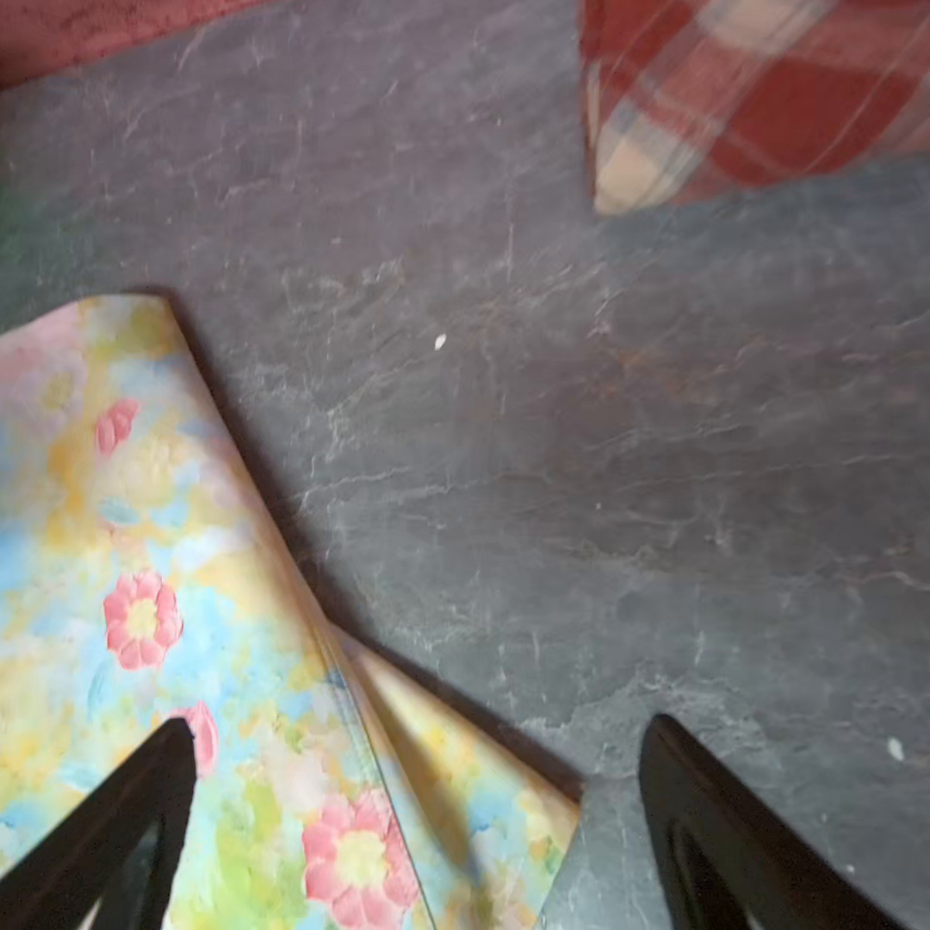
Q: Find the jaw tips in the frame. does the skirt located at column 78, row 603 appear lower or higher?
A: higher
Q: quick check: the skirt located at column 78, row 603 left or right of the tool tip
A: left
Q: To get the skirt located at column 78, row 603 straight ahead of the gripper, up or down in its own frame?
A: down
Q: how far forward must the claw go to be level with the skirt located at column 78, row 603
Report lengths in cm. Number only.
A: 15.0
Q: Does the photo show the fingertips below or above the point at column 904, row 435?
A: below
